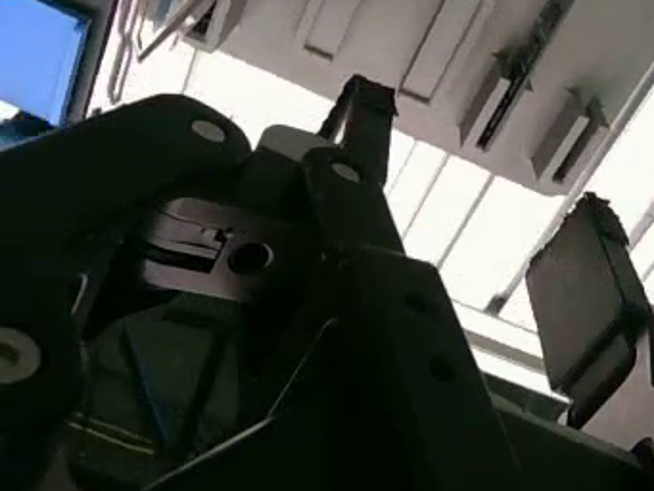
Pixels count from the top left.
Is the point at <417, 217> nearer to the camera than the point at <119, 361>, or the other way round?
The point at <417, 217>.
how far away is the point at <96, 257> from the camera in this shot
0.086 meters.
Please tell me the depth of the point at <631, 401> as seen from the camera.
0.105 meters.
